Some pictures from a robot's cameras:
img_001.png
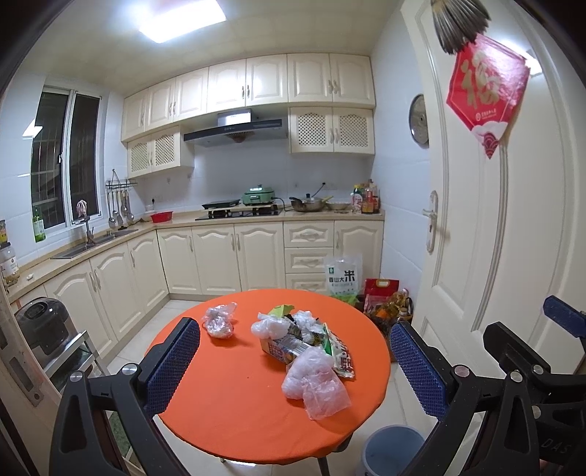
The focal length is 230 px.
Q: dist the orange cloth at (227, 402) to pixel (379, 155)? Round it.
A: I get 2.0 m.
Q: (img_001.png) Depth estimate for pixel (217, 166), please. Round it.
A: The depth is 2.3 m.
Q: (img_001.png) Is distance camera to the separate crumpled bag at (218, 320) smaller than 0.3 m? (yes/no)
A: no
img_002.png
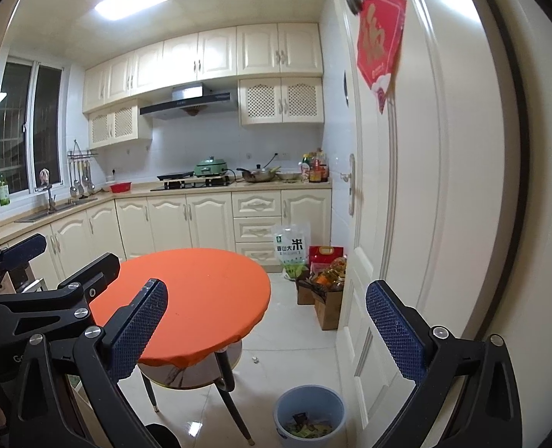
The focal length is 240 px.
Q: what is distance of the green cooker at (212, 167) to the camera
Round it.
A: I'd say 2.0 m.
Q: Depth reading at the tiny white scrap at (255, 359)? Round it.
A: 1.2 m, roughly.
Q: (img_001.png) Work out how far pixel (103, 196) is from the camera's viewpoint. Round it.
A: It's roughly 1.7 m from the lens.
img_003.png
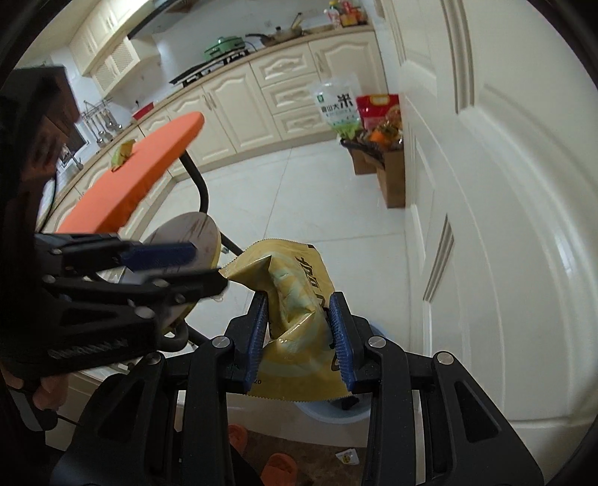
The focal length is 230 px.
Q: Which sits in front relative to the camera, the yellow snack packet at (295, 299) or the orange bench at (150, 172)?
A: Pretty sure it's the yellow snack packet.
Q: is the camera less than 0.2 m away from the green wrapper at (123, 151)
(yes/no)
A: no
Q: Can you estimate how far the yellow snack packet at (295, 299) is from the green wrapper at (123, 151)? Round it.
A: My estimate is 0.5 m.
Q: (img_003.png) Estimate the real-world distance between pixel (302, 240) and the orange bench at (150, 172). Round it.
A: It's about 0.9 m.
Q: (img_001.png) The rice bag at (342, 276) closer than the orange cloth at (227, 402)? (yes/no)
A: no
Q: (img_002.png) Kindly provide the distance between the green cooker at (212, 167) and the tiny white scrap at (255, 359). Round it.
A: It comes to 1.6 m.
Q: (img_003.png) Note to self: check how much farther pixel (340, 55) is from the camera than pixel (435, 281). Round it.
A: Around 0.7 m deeper.
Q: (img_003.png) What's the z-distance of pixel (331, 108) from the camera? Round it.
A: That's 1.3 m.
